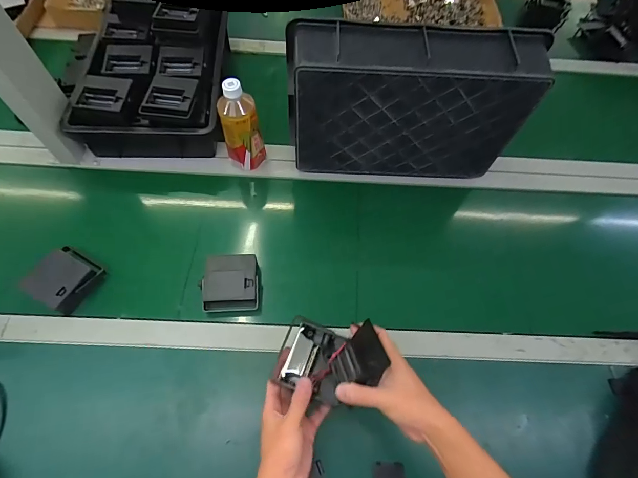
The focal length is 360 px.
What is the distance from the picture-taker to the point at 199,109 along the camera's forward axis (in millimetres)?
683

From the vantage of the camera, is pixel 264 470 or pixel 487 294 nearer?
pixel 264 470

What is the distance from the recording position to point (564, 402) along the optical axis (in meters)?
0.572

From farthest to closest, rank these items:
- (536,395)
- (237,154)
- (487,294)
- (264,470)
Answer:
1. (487,294)
2. (237,154)
3. (536,395)
4. (264,470)

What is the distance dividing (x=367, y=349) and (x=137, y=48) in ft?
2.367

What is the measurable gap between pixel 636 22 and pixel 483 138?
2.375 ft

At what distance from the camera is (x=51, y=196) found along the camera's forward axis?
674 mm

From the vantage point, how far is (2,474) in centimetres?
47.9

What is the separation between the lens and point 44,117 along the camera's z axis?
62.6cm

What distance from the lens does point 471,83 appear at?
526mm

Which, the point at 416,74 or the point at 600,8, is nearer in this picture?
the point at 416,74

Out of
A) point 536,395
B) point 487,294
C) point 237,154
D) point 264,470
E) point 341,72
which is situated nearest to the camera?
point 264,470

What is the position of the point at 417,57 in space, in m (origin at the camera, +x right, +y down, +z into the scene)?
(0.142, -0.263, 0.514)

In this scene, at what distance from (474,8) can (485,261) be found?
0.740 meters

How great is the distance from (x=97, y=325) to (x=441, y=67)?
2.235 feet

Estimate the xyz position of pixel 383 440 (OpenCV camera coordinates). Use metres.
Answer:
(0.097, 0.301, 0.531)

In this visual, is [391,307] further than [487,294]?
Yes

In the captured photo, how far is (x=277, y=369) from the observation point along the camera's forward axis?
461mm

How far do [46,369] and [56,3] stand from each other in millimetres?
898

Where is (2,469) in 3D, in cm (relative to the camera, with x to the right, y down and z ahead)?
(-43.0, 31.3, 48.3)

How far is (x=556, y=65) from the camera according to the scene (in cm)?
119.7

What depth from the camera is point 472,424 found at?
0.558m

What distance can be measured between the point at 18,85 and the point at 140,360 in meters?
0.483
